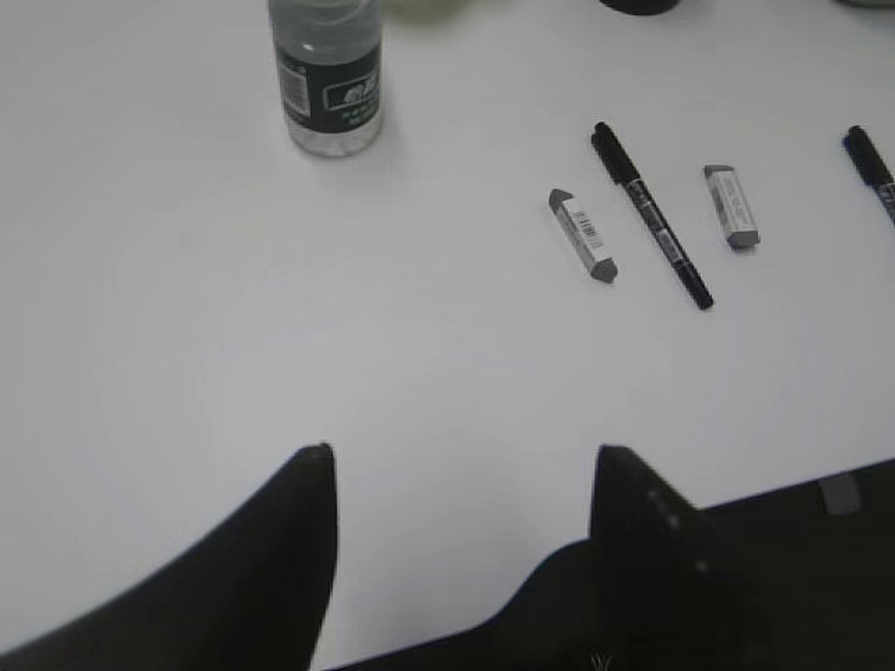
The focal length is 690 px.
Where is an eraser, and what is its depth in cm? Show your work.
Pixel: (583, 235)
Opposite edges: (555, 188), (610, 281)
Span in pixels = sqrt((610 - 555)^2 + (281 - 188)^2) = 108 px
True span: about 6.4 cm
Distance = focal length * true span / span in pixels = 690 * 6.4 / 108 = 40.9 cm
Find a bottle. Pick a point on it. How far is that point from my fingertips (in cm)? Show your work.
Where the fingertips would meet: pixel (463, 513), depth: about 12.0 cm
Bottle: pixel (326, 78), depth: about 36.5 cm
Forward = object depth - fingertip depth = 36.5 - 12.0 = 24.5 cm
Right of the fingertips: about -6.7 cm
Down from the fingertips: about -15.8 cm
Straight-line distance = sqrt(forward^2 + right^2 + down^2) = sqrt(24.5^2 + (-6.7)^2 + (-15.8)^2) = 29.9 cm
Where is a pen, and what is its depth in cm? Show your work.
Pixel: (650, 214)
Opposite edges: (594, 126), (708, 308)
Span in pixels = sqrt((708 - 594)^2 + (308 - 126)^2) = 215 px
True span: about 13.8 cm
Distance = focal length * true span / span in pixels = 690 * 13.8 / 215 = 44.3 cm
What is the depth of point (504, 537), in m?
0.334
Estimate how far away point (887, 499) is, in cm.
36.1
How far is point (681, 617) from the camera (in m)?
0.078
